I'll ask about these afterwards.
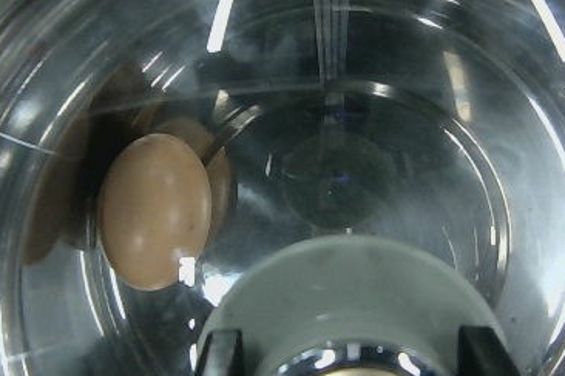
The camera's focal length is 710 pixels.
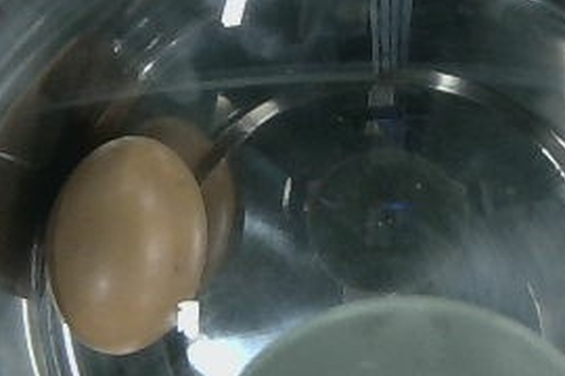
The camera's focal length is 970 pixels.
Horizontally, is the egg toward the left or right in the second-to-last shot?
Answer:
left
